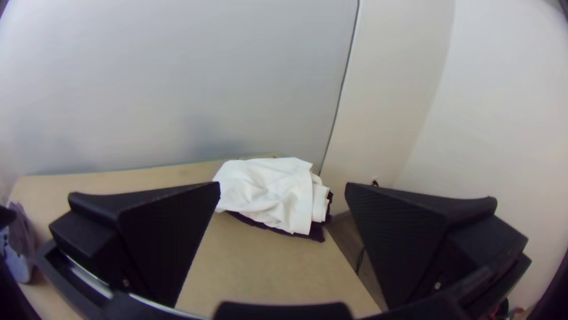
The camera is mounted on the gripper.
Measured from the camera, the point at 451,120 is 104 cm away.
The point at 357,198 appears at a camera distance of 9 cm.
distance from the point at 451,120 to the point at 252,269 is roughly 145 cm
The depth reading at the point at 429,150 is 124 cm.
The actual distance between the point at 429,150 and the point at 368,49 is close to 102 cm.
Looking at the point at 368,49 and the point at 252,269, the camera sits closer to the point at 252,269.
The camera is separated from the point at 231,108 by 61 cm.
